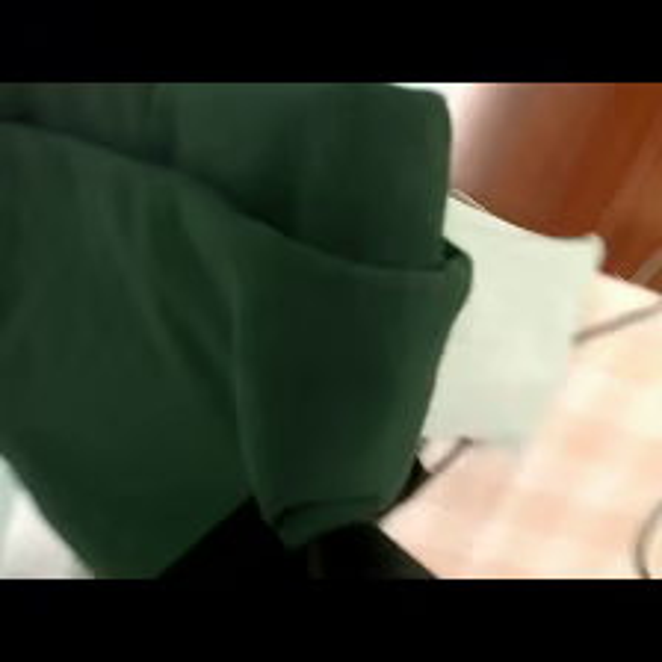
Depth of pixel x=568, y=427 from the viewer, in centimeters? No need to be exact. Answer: 53 cm
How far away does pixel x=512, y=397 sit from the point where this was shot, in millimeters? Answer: 508 mm
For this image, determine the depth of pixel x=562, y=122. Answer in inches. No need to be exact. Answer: 18 in
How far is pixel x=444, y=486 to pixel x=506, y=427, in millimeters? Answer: 65 mm
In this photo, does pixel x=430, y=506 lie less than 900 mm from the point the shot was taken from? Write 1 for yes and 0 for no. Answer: 1
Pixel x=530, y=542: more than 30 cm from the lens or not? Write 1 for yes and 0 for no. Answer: 1
